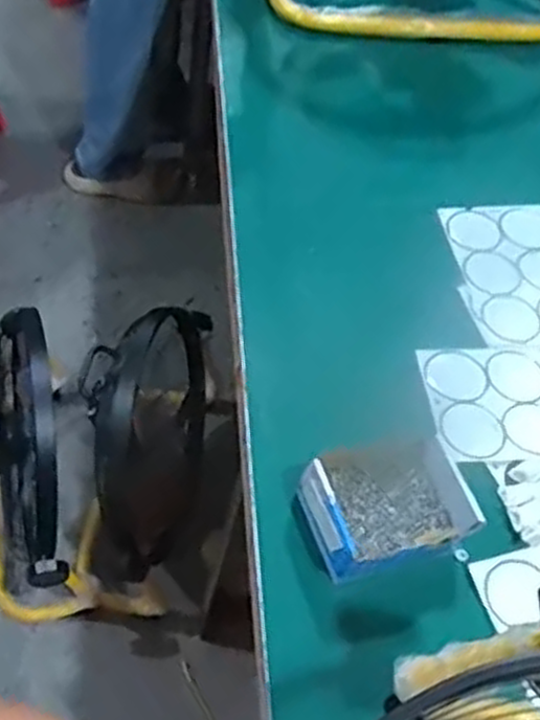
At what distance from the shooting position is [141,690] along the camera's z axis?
4.493 feet

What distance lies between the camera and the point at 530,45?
1.29 m

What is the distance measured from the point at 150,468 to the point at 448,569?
0.74 metres

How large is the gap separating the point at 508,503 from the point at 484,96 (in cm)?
64.6

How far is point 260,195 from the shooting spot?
104.6 centimetres

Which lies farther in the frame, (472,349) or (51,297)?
(51,297)

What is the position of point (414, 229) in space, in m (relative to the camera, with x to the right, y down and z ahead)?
(0.175, -0.158, 1.043)

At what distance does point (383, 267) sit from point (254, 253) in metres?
0.16

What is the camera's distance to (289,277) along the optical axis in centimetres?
98.3

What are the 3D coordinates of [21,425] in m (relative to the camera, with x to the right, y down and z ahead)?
(-0.417, 0.111, 1.287)

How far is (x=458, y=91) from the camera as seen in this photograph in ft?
3.97

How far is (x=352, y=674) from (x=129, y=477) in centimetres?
78.0

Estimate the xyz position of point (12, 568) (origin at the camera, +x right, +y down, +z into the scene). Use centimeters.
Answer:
(-47.6, 38.7, 139.6)

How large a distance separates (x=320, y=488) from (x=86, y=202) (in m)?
1.43

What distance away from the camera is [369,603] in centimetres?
74.7

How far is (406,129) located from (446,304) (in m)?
0.29

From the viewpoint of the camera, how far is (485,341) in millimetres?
945

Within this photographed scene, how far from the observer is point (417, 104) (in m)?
1.17

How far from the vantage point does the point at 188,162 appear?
199.3cm
